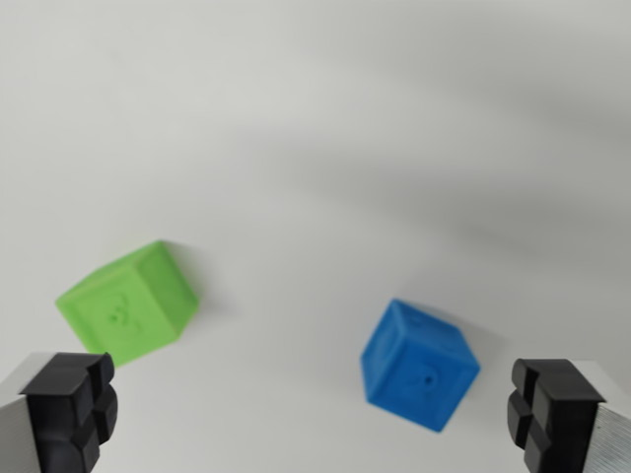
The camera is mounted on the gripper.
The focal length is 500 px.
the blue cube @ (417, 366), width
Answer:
about 72 mm
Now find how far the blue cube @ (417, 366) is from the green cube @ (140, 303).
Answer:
about 173 mm
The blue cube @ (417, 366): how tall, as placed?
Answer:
about 52 mm
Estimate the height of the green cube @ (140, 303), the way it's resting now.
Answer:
about 53 mm
